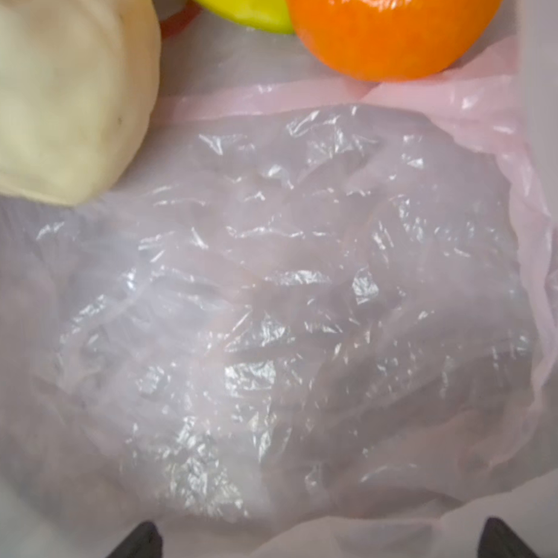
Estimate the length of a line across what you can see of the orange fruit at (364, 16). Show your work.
Actual span ≈ 5.4 cm
Edge pixels: (291, 16), (493, 16)
Apparent span = 493 - 291 = 202 px
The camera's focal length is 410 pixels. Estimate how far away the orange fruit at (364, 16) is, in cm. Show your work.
Depth = focal length × actual span / apparent span = 410 × 5.4 / 202 = 11.0 cm
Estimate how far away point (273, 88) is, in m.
0.135
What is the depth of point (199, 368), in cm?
14.3
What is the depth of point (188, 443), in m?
0.145
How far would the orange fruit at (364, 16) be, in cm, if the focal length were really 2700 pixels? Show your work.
Depth = focal length × actual span / apparent span = 2700 × 5.4 / 202 = 72.2 cm
